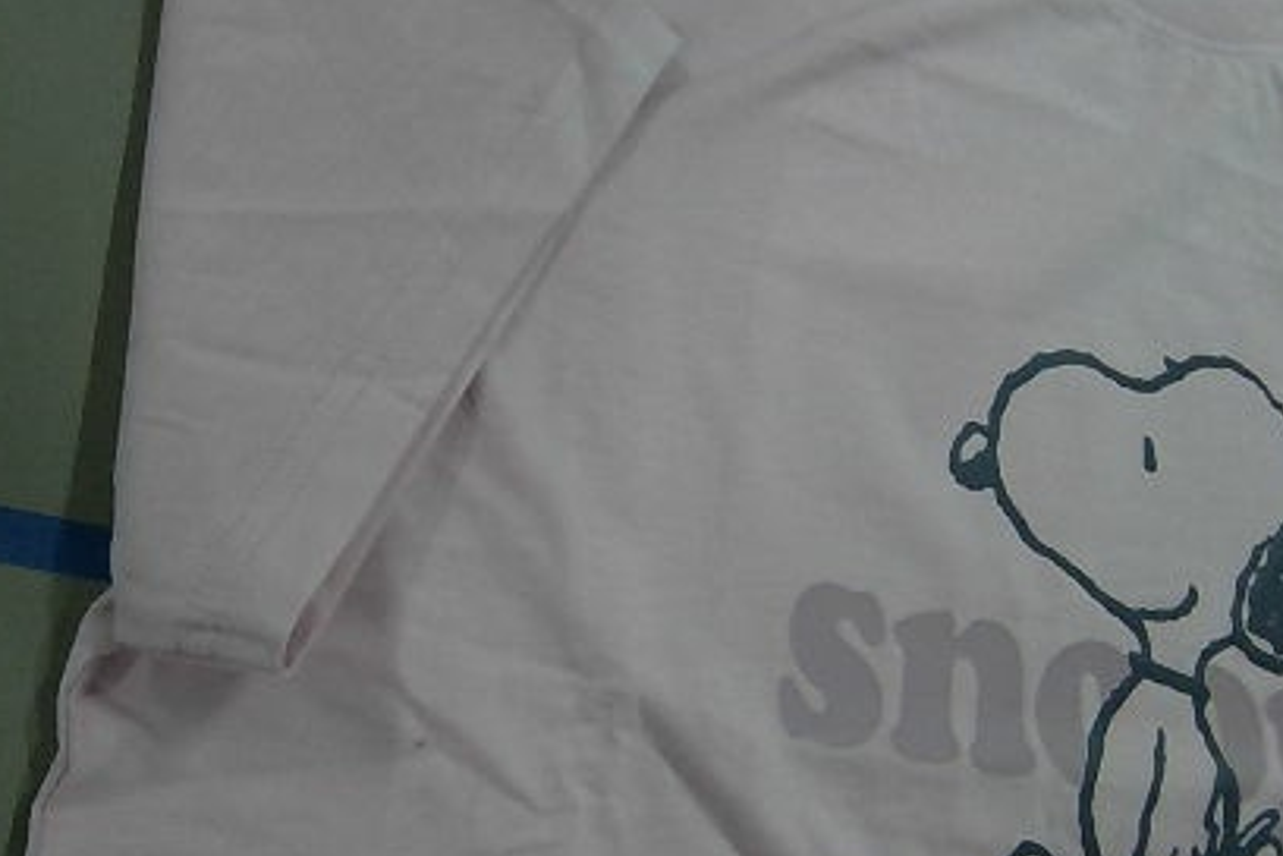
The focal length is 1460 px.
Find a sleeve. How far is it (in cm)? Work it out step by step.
Pixel: (404, 77)
Edge pixels: (148, 152), (576, 206)
Apparent size = √((576 − 148)² + (206 − 152)²) = 431 px
True size ≈ 9.1 cm
Depth = focal length × true size ÷ apparent size = 1460 × 9.1 ÷ 431 = 30.8 cm
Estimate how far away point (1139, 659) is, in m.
0.35
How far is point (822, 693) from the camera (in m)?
0.32
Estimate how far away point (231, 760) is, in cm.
27.0
